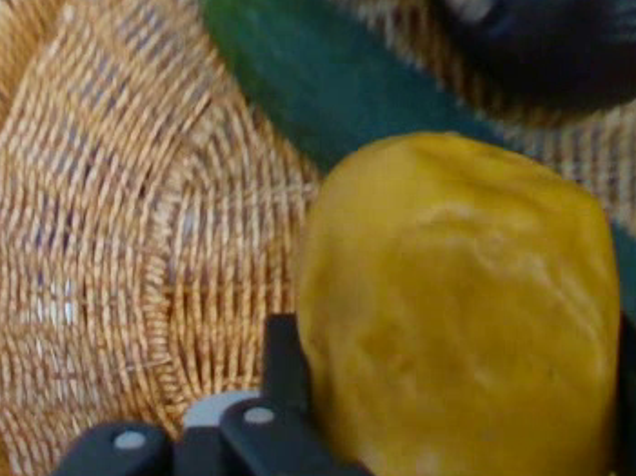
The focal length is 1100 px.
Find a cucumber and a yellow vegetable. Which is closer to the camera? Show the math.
Cucumber: pixel (304, 60), depth ≈ 29.7 cm
Yellow vegetable: pixel (457, 280), depth ≈ 15.1 cm
Compare the depths: 15.1 < 29.7
Closer to the camera: yellow vegetable
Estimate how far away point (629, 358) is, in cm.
15.7
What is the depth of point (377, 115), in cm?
28.5
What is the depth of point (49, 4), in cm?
30.5
